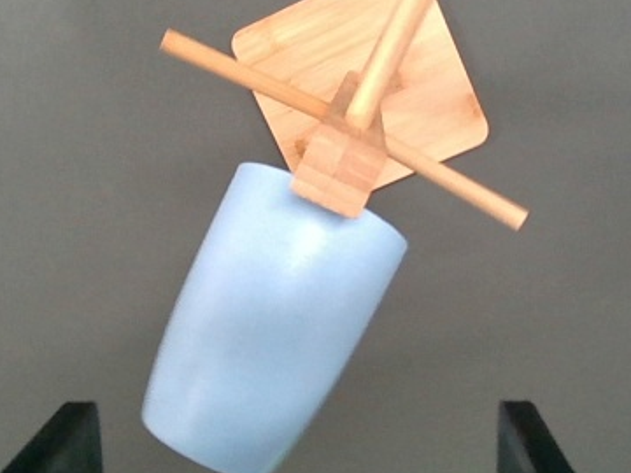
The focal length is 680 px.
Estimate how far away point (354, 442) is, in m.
0.617
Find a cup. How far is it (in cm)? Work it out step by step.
Location: (288, 279)
Edge pixels: (183, 286), (343, 366)
Size in the image = √((343 − 183)² + (366 − 286)²) = 179 px
Real size ≈ 6.6 cm
Distance from the camera = focal length × real size ÷ size in the image = 680 × 6.6 ÷ 179 = 25.1 cm
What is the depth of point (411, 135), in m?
0.551
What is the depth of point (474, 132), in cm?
55.0
